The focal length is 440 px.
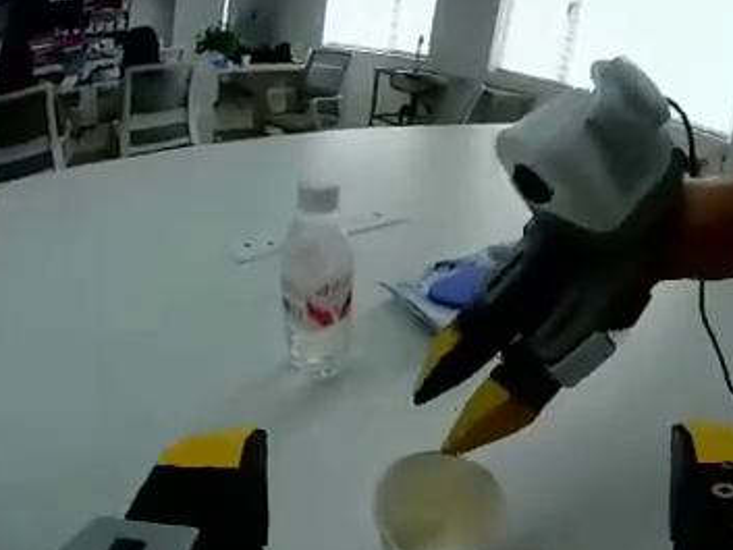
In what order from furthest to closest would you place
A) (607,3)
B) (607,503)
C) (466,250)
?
(607,3) > (466,250) > (607,503)

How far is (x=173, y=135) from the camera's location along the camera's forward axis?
2.355 metres

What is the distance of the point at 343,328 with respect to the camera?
0.372 m

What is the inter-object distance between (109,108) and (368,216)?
2.513m

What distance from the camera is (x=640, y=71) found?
14.0 cm

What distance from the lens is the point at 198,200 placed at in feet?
2.377

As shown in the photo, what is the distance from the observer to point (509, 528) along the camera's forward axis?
10.18 inches

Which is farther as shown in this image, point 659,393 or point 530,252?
point 659,393

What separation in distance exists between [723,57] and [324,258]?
8.250 feet

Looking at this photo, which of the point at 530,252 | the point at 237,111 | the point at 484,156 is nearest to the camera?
the point at 530,252

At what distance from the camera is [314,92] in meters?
3.174

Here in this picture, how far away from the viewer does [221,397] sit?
1.179 feet

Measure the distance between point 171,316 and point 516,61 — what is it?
9.683ft

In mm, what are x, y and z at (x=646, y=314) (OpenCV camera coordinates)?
(369, 60, 495)

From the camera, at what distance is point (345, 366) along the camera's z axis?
1.337 feet

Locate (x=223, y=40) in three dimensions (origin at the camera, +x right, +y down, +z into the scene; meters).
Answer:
(-1.336, -1.925, 3.227)

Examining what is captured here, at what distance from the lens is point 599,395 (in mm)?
371

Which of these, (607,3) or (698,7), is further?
(607,3)

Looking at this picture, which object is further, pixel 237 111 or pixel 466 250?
pixel 237 111

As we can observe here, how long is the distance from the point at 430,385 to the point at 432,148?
3.351 ft

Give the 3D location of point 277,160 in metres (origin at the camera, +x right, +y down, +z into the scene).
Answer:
(-0.209, -0.250, 0.952)

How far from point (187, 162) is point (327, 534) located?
857 mm

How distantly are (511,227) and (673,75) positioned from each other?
2.080 m
